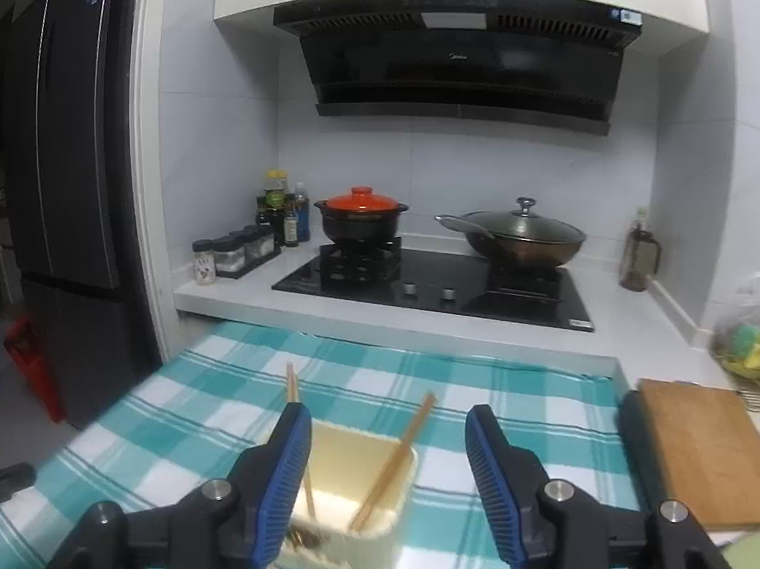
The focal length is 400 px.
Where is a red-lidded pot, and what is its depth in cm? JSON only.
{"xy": [358, 220], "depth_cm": 98.6}
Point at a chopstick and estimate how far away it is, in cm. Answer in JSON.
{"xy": [416, 424], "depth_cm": 41.5}
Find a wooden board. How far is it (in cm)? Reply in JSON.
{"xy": [700, 456], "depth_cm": 38.6}
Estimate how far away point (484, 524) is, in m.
0.425
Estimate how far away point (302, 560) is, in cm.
33.9
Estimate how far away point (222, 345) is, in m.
0.802
